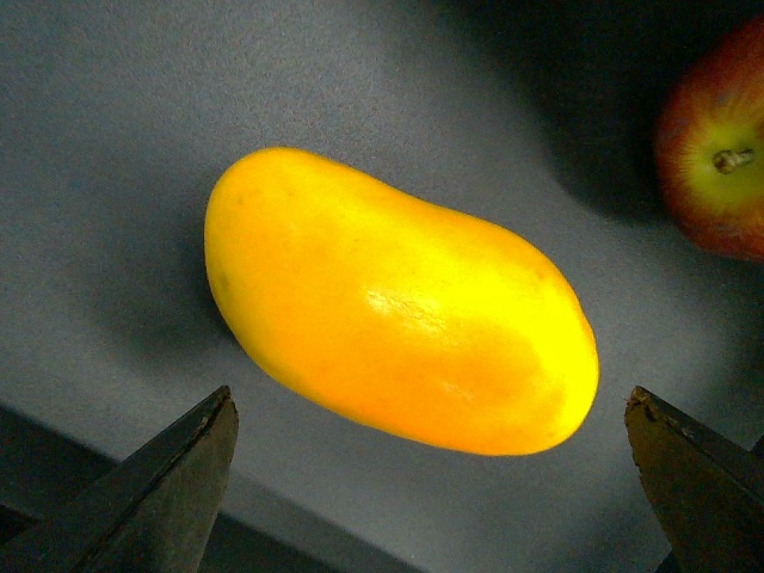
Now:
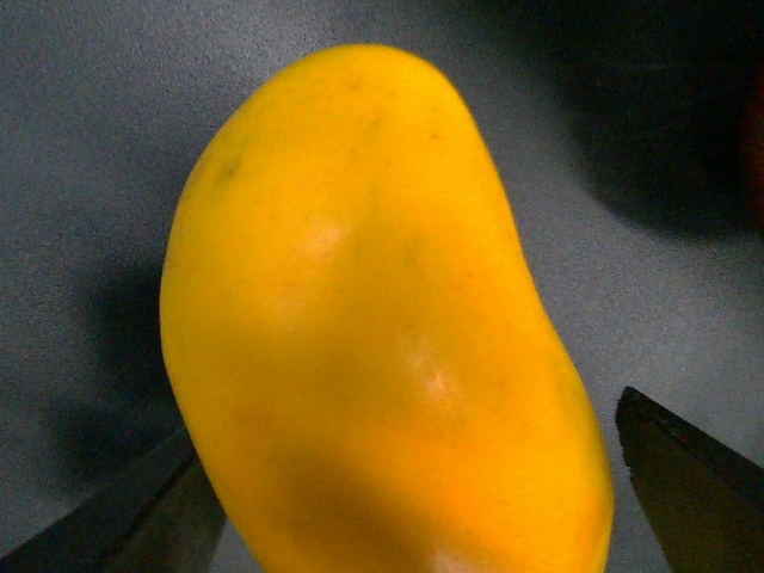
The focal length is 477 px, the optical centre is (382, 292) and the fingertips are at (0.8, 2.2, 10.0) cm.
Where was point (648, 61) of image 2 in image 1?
[595, 92]
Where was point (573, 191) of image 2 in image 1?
[543, 175]
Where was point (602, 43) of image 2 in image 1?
[563, 76]
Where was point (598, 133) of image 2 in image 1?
[561, 137]
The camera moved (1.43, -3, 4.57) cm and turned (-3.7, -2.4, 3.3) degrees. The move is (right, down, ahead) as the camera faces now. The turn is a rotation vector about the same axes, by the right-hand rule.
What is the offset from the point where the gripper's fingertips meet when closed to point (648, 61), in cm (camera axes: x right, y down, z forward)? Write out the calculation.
Match in image 1: (595, 92)
Lens distortion: small
Corrected for the turn = (595, 92) rotated by (3.7, 2.4, -3.3) degrees = (613, 37)
Parallax in x = 613 - 648 = -35 px
Pixels from centre = 613 - 382 = 231 px
Depth = (focal length * move right - pixels from centre * move ahead) / parallax = (477 * 1.43 - 231 * 4.57) / (-35) = (682.11 - 1055.67) / (-35) = -373.56 / (-35) = 10.7 cm
Right of the camera = (x - centre x) * depth / focal length = (648 - 382) * 10.7 / 477 = 6.0 cm
Down from the camera = (y - centre y) * depth / focal length = (61 - 292) * 10.7 / 477 = -5.2 cm
Offset = (right, down, depth) - fingertips = (6.0, -5.2, 10.7) - (0.8, 2.2, 10.0) = (5.2, -7.4, 0.7) cm
Between the fingers? no
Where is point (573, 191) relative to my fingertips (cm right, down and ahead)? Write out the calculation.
Match in image 1: (543, 175)
Lens distortion: small
Corrected for the turn = (543, 175) rotated by (3.7, 2.4, -3.3) degrees = (561, 130)
Parallax in y = 130 - 191 = -61 px
Pixels from centre = 130 - 292 = -162 px
Depth = (focal length * move down - pixels from centre * move ahead) / parallax = (477 * (-3) - (-162) * 4.57) / (-61) = (-1431 - (-740.34)) / (-61) = -690.66 / (-61) = 11.3 cm
Right of the camera = (x - centre x) * depth / focal length = (573 - 382) * 11.3 / 477 = 4.5 cm
Down from the camera = (y - centre y) * depth / focal length = (191 - 292) * 11.3 / 477 = -2.4 cm
Offset = (right, down, depth) - fingertips = (4.5, -2.4, 11.3) - (0.8, 2.2, 10.0) = (3.7, -4.6, 1.3) cm
Between the fingers? no
